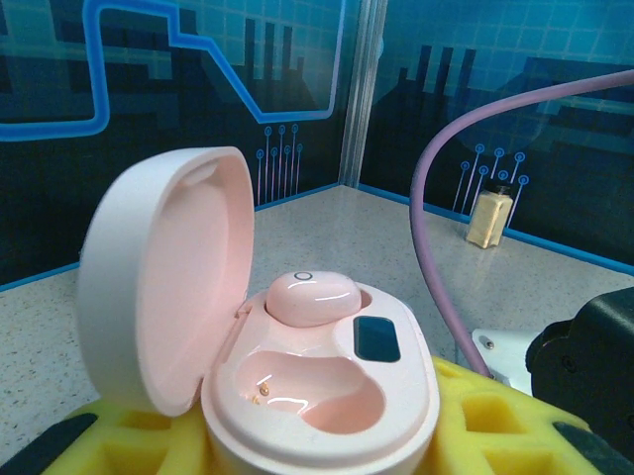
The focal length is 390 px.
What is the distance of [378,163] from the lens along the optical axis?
2.889 ft

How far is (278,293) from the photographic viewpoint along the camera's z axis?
0.083m

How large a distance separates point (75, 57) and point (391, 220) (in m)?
0.513

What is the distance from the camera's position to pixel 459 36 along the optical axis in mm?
708

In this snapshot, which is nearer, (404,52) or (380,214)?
(380,214)

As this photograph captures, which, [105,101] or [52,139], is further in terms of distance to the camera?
[105,101]

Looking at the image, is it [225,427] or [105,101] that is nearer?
[225,427]

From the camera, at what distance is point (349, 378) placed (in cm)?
6.5

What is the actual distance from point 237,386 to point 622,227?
77.8cm

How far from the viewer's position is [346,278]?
89 millimetres

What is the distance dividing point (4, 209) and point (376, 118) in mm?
685

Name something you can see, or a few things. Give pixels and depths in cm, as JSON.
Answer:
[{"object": "lid", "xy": [168, 287], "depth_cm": 6.4}, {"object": "glossy pink plastic charging case", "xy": [396, 396], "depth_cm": 5.9}]

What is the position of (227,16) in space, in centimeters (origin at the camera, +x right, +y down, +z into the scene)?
(-12.7, -31.4, 54.4)

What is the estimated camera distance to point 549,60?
63.7 centimetres

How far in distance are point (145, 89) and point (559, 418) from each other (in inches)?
21.24

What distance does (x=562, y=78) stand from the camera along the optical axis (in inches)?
24.93

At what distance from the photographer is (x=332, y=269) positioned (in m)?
0.507

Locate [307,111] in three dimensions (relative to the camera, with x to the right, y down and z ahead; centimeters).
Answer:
(-1.8, -24.4, 75.0)
